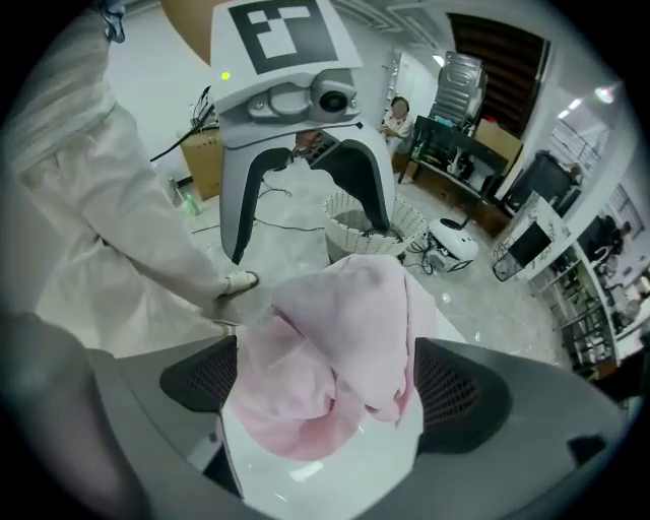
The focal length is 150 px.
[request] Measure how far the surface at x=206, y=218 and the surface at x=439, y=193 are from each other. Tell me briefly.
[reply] As the crow flies, the surface at x=206, y=218 to the surface at x=439, y=193 is 2829 millimeters.
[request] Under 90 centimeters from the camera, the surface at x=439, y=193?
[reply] no
